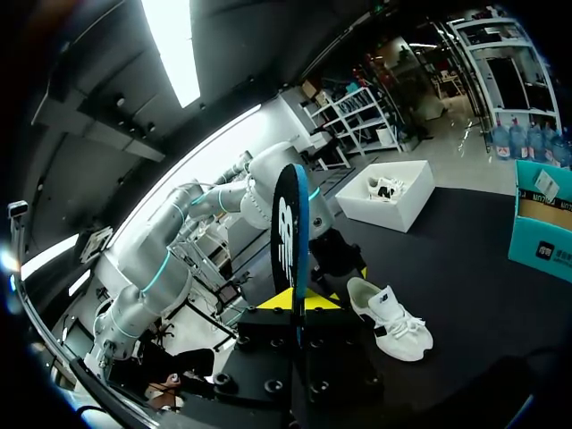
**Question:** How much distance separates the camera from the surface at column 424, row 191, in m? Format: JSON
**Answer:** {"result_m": 0.64}

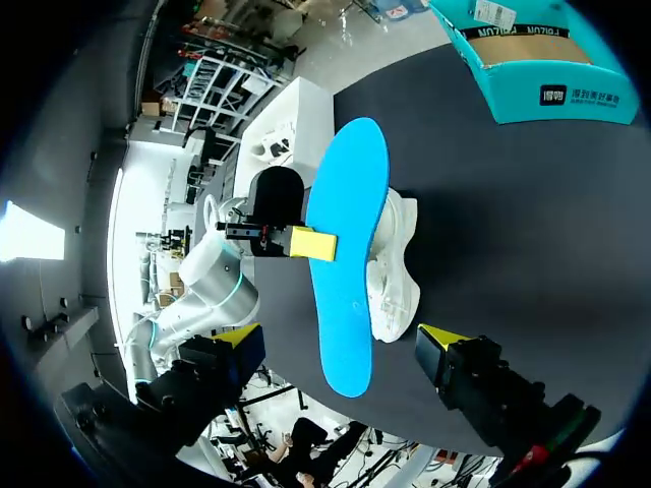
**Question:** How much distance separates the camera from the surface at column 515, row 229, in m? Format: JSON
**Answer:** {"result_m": 0.26}

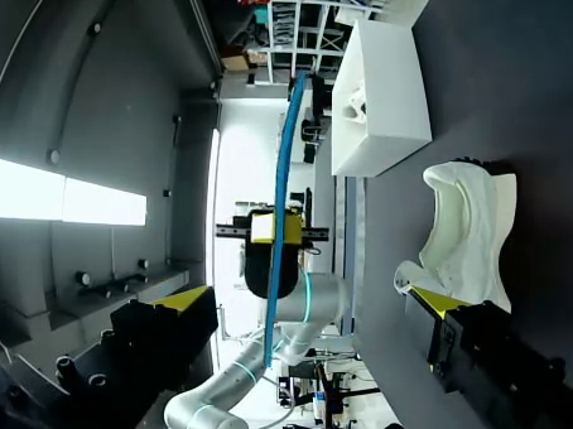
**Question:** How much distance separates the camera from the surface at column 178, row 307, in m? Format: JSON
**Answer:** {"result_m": 0.09}

